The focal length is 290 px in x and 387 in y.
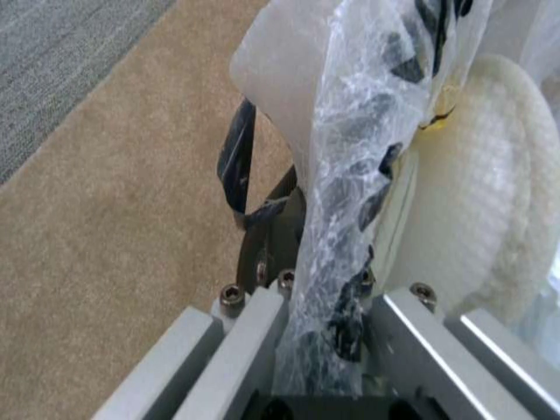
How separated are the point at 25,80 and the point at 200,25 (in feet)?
1.076

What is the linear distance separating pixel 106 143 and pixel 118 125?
3.3cm

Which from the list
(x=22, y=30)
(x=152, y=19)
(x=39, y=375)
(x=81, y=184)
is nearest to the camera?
(x=39, y=375)

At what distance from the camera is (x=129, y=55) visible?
530 millimetres

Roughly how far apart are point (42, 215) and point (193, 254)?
0.203 meters

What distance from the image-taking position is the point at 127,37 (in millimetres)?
544

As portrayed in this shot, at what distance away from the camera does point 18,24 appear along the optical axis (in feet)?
1.590

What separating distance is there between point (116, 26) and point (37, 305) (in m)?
0.409

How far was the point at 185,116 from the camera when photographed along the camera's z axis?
51.2cm

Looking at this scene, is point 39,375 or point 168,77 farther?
point 168,77

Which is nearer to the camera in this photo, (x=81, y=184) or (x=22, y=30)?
(x=81, y=184)

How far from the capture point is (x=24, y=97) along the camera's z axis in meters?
0.438

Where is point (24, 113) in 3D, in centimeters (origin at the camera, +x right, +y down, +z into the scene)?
(-38.7, -11.2, 42.9)

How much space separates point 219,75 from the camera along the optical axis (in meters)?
0.580

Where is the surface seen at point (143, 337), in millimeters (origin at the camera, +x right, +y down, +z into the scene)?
(-178, 124, 370)

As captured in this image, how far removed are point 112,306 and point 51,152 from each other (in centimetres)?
20.4

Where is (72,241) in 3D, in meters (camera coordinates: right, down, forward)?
(-0.280, 0.030, 0.381)

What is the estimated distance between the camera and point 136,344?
365 millimetres

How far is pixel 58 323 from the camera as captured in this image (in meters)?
0.345

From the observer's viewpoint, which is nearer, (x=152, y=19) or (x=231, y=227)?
(x=231, y=227)

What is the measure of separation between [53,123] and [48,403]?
0.993 ft

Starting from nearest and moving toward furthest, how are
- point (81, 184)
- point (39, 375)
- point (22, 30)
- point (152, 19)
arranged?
point (39, 375), point (81, 184), point (22, 30), point (152, 19)

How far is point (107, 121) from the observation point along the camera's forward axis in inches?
18.19
